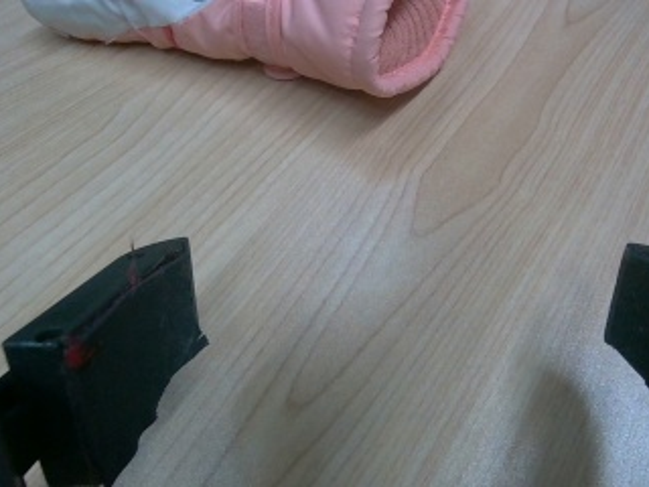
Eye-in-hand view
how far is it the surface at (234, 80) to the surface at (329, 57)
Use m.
Looks like 0.055 m.

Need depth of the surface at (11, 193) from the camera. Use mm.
I'd say 163 mm.

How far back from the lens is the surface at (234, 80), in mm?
It's 184 mm away.

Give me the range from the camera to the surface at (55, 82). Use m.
0.199 m, roughly.

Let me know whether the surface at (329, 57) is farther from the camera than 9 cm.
Yes

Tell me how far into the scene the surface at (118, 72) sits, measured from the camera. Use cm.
The depth is 19.8 cm.

